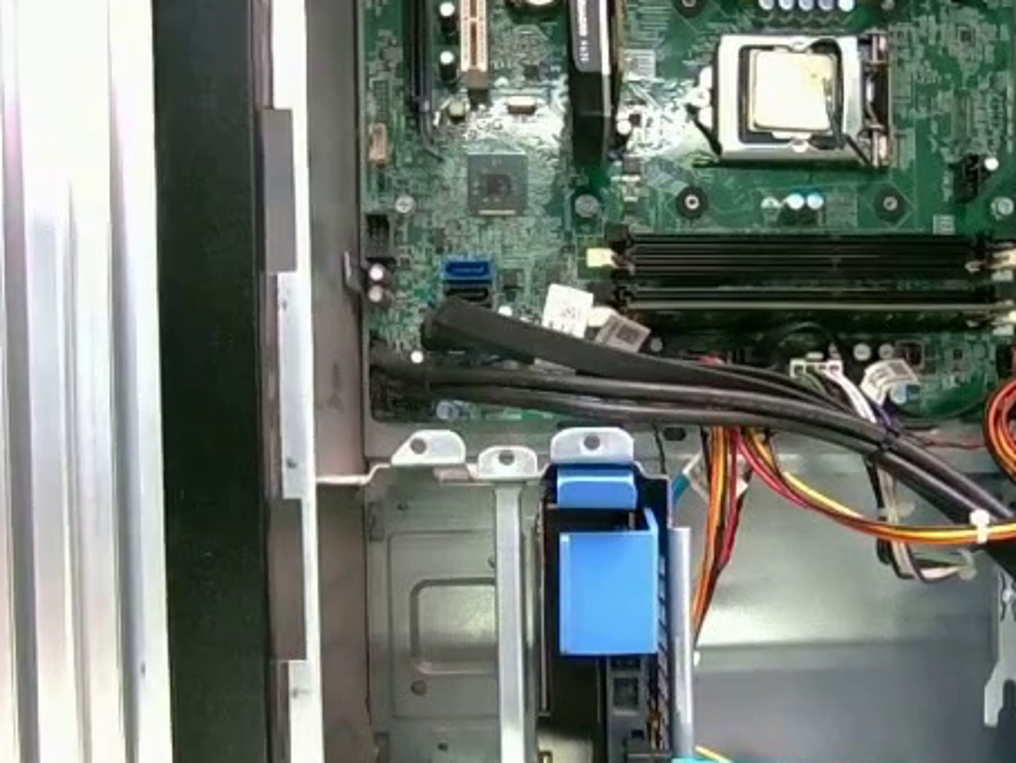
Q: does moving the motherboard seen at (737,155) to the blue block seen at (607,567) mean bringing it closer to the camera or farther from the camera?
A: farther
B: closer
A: B
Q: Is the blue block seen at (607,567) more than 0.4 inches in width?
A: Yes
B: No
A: A
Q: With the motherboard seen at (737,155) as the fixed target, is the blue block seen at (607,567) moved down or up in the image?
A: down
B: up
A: B
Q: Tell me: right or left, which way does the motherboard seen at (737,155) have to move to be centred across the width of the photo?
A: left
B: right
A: A
